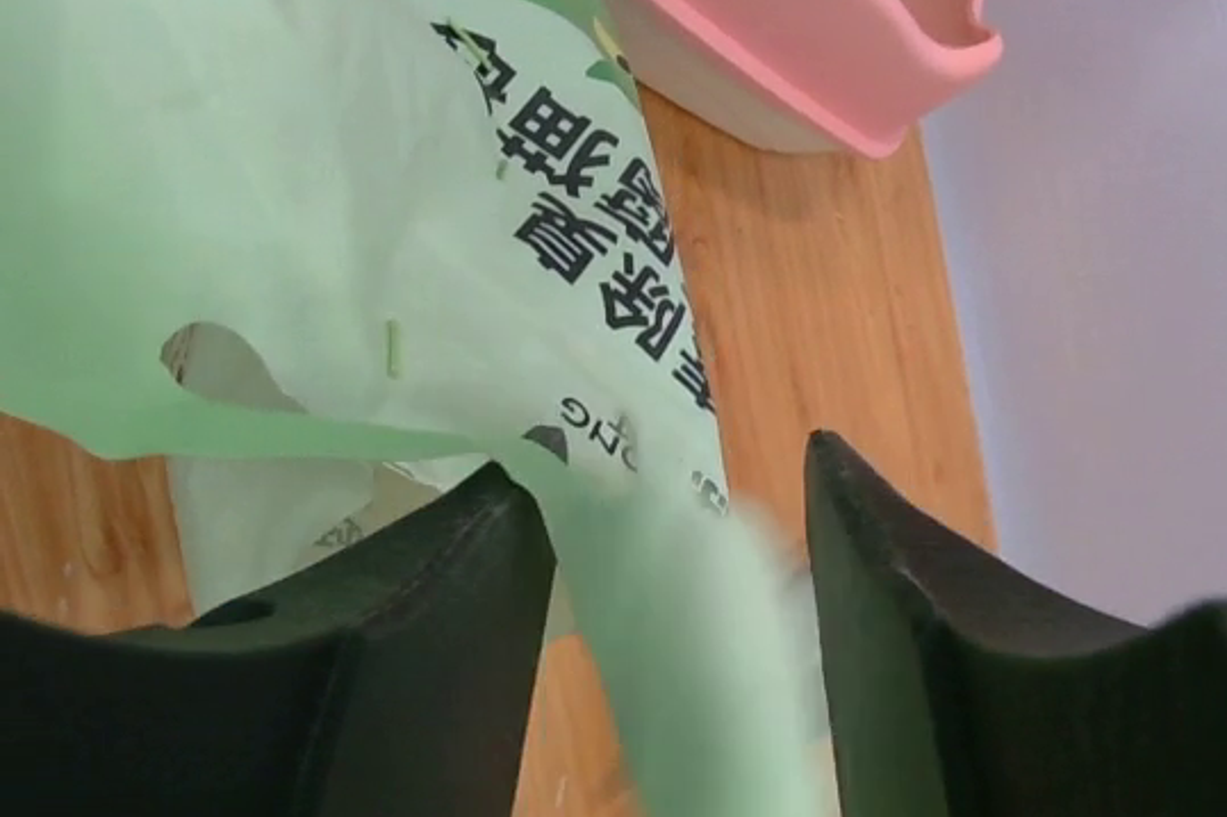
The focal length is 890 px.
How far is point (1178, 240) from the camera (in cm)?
68.2
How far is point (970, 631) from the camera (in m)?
0.067
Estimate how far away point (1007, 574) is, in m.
0.088
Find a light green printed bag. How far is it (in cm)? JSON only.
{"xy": [322, 126], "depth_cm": 15.0}
